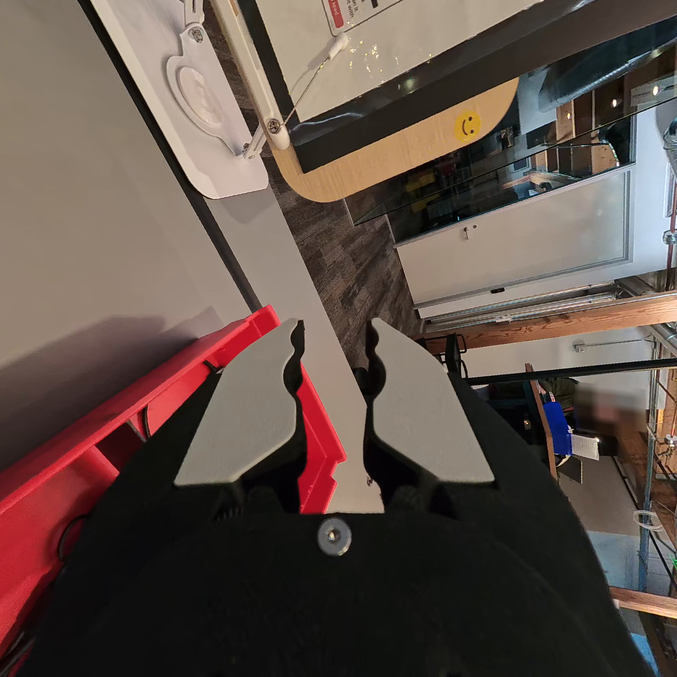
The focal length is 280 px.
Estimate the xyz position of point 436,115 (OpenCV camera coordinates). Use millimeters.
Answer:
(93, -211, 269)

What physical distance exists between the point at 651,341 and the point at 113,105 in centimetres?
588.0

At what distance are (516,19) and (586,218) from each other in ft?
13.081

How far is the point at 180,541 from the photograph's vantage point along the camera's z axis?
53 millimetres

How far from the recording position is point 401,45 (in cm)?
24.7

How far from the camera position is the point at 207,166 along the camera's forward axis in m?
0.358

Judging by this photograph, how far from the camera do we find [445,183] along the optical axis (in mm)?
3707

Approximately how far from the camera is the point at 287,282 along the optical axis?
0.471 meters

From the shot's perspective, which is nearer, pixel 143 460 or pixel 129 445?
pixel 143 460

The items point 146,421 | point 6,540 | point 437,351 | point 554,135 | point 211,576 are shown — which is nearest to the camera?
point 211,576

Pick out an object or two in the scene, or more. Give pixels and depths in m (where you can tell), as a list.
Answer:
- white tray (205, 110): 0.358 m
- grey table (91, 219): 0.244 m
- blurred person (566, 389)
- red bin (146, 403)
- wooden-framed board (384, 153): 0.284 m

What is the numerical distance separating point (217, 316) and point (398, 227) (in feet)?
13.541

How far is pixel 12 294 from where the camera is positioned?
0.197 meters

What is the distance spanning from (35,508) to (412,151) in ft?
1.367

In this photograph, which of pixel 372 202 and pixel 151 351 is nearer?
pixel 151 351

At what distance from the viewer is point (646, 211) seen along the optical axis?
9.403 ft

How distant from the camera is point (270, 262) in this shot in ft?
1.458

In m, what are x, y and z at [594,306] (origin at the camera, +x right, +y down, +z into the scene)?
(2.149, -0.265, 2.383)
